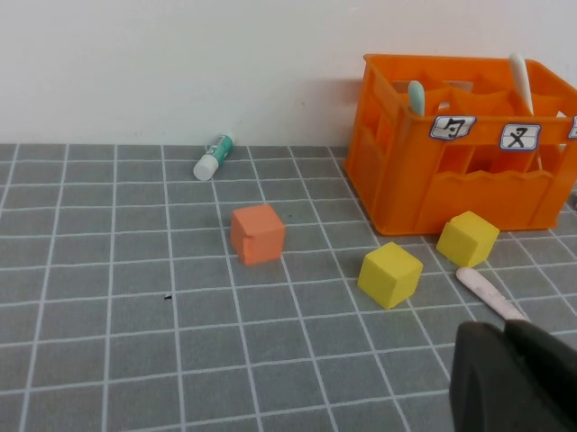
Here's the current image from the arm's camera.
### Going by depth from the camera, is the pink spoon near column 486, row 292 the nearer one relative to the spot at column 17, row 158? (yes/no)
yes

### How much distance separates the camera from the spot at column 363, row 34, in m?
0.581 m

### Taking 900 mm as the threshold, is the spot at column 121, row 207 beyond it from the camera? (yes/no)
no

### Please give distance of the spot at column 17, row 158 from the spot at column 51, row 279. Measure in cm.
18.8 cm

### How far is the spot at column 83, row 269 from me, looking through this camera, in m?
0.448 m

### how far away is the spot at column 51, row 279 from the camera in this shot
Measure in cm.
43.6 cm

